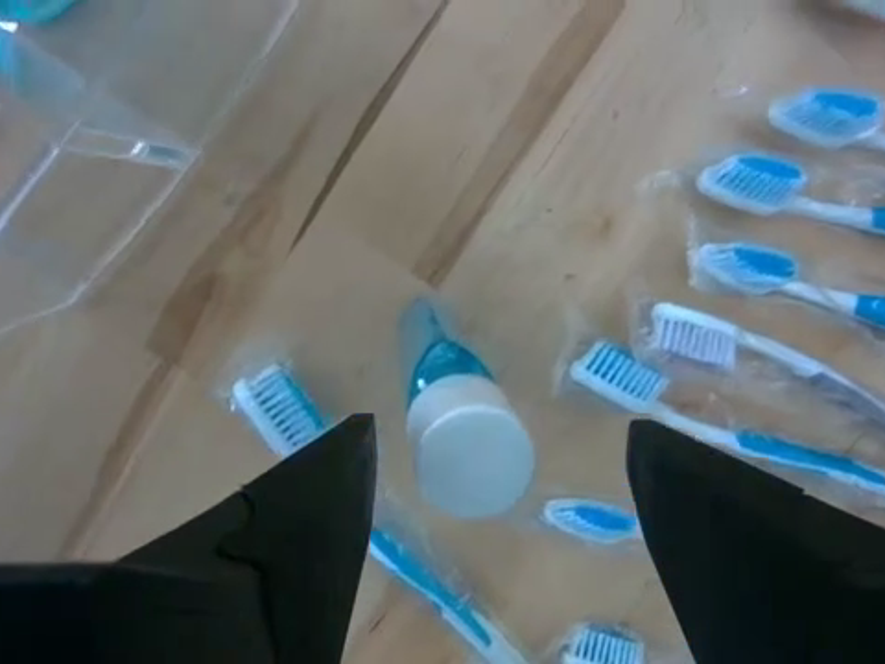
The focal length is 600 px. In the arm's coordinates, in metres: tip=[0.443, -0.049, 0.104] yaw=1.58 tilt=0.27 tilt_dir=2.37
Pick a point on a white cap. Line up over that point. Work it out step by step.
White cap: pixel (463, 439)
Going straight down, the gripper lands at: (504, 443)
Offset right in the image: about -0.008 m
Offset up in the image: about 0.002 m
Image right, in the arm's axes = (cos(yaw), sin(yaw)) = (cos(1.58), sin(1.58)) = (-0.009, 1.000)
Image up, in the arm's axes = (-sin(yaw), cos(yaw)) = (-1.000, -0.009)
Move = offset right * image right + offset up * image up = -0.008 * (-0.009, 1.000) + 0.002 * (-1.000, -0.009) = (-0.002, -0.008) m
Goal = tip + move = (0.443, -0.049) + (-0.002, -0.008) = (0.441, -0.057) m
Distance to move = sqrt((-0.002)^2 + (-0.008)^2) = 0.008 m
Lined up before the move (within 0.02 m)? 0.008 < 0.02, so yes
